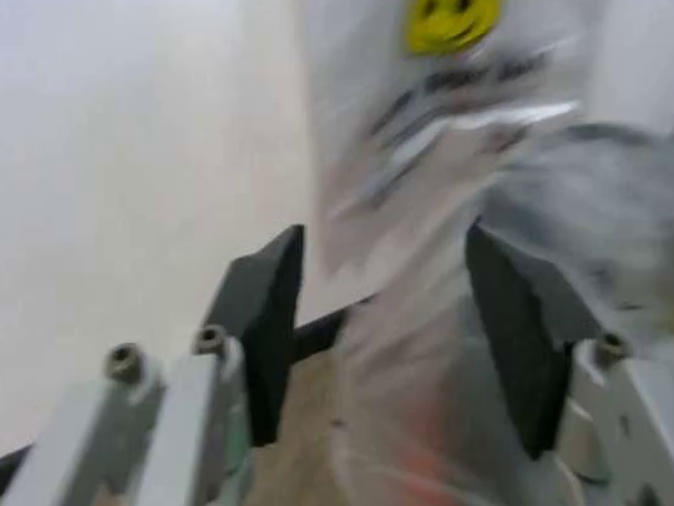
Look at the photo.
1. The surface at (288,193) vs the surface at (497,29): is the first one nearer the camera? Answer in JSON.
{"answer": false}
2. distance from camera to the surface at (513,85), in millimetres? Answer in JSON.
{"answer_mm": 433}
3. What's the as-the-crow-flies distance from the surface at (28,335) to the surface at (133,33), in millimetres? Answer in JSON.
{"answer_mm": 281}
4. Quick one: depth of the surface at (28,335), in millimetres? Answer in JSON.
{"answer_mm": 441}
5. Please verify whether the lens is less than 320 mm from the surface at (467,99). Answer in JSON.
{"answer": false}
